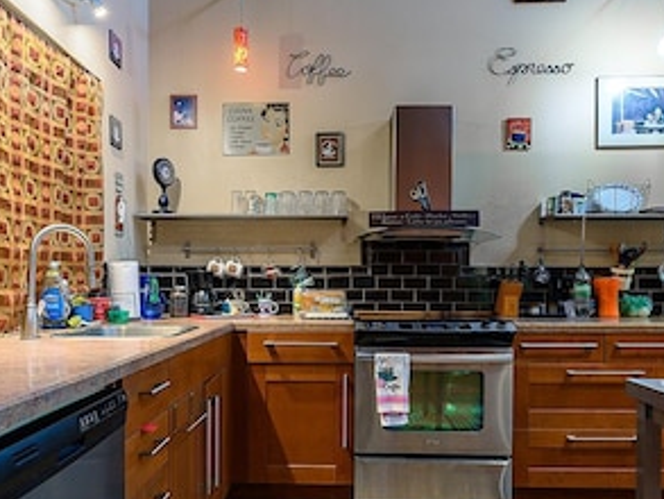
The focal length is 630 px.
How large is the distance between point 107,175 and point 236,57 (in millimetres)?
1010

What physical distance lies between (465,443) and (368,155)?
1764 millimetres

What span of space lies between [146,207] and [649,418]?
297cm

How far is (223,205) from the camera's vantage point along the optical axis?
3.81 meters

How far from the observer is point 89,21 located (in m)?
3.01

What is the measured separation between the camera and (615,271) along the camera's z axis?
12.0 ft

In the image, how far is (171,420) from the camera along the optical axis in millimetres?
1960

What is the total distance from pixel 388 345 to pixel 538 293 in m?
1.16

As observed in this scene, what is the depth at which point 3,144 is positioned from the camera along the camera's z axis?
217 cm

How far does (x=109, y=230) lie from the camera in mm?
3169

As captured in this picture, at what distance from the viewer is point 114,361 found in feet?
4.94

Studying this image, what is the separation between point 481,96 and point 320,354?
187cm

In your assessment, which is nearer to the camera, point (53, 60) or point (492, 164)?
point (53, 60)

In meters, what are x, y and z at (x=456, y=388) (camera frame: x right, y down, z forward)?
(0.60, 0.69, 3.05)

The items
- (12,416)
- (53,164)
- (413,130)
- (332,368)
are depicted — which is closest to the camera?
(12,416)

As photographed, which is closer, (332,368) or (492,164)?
(332,368)

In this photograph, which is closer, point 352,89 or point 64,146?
point 64,146

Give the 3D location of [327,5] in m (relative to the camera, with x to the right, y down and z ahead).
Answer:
(-0.04, -1.42, 3.91)

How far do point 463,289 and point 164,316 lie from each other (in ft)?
5.67

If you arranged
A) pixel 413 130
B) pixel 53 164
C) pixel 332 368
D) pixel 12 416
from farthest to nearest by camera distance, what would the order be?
pixel 413 130 > pixel 332 368 > pixel 53 164 > pixel 12 416

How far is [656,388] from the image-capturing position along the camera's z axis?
1.43m

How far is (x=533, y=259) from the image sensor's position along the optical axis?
12.3ft

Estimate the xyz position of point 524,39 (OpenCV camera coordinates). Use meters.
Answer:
(1.12, -1.20, 3.89)
